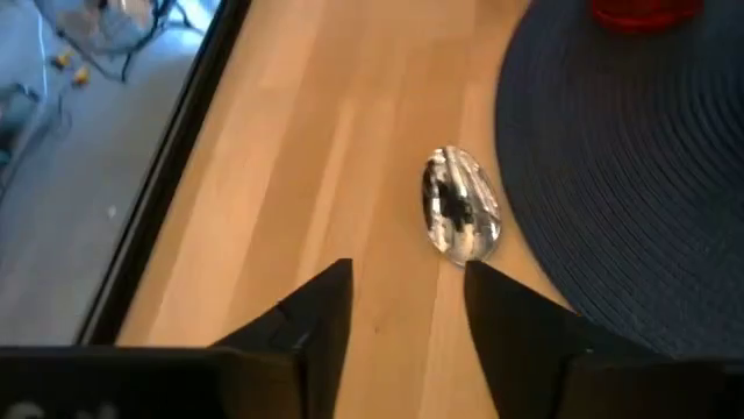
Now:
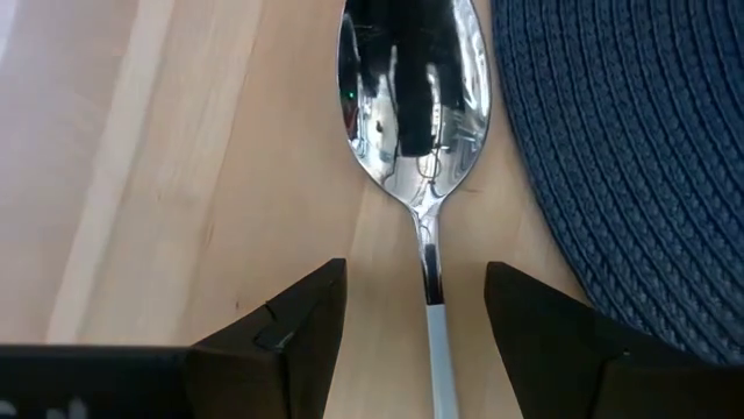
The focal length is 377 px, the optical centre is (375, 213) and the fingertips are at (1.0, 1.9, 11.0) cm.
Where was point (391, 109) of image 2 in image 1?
[448, 216]
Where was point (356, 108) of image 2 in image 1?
[431, 217]
